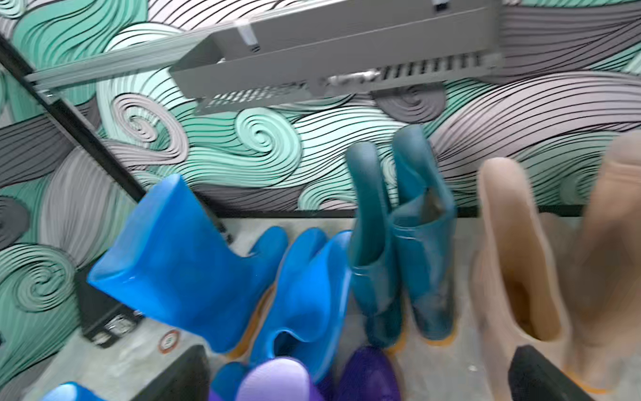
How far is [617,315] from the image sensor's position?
237 millimetres

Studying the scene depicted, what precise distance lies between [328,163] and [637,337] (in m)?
0.519

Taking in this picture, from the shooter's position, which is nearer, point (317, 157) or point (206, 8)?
point (206, 8)

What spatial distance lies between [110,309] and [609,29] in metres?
0.908

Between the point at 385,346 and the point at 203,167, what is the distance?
22.18 inches

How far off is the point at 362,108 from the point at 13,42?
2.338 ft

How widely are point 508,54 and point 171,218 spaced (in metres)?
0.505

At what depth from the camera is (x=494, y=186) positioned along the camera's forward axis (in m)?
0.285

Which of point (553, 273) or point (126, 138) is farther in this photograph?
point (126, 138)

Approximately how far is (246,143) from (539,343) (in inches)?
24.33

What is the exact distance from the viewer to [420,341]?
0.474m

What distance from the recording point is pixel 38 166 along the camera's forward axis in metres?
0.751

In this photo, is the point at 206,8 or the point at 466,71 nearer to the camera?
the point at 466,71

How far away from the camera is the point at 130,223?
1.440 feet

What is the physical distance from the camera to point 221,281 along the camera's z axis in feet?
1.731

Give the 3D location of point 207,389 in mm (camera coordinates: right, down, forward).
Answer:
(-34, 54, 106)

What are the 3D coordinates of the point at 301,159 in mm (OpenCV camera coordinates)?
(-36, -82, 681)

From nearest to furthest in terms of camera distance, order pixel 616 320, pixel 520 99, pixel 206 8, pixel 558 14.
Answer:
pixel 616 320 → pixel 558 14 → pixel 520 99 → pixel 206 8

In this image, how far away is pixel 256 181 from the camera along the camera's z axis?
0.767m

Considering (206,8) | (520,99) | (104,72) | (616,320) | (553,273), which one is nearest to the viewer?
(553,273)

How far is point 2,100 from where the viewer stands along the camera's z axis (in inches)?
27.42

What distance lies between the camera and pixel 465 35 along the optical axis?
278 mm

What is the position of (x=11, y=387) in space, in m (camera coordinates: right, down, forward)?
(-0.596, 0.337, 0.716)
